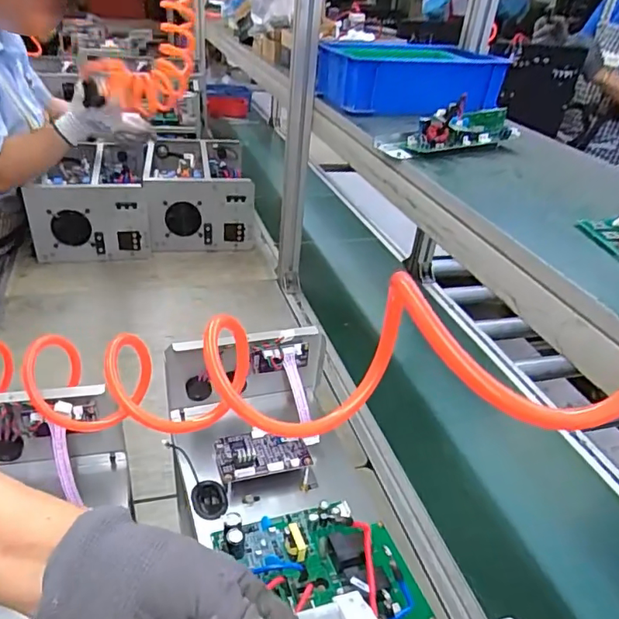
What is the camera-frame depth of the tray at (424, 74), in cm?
96.3
